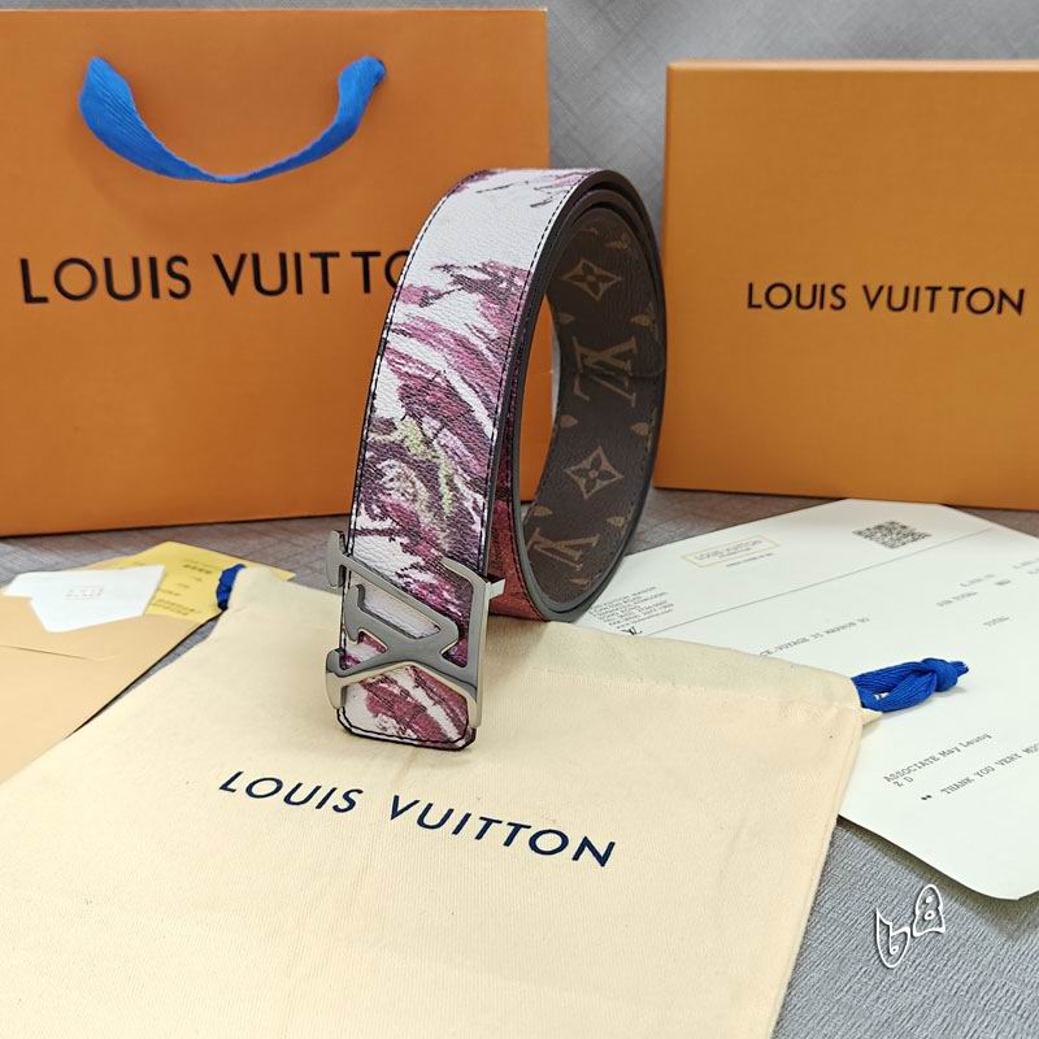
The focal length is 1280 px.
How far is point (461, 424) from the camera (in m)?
0.373
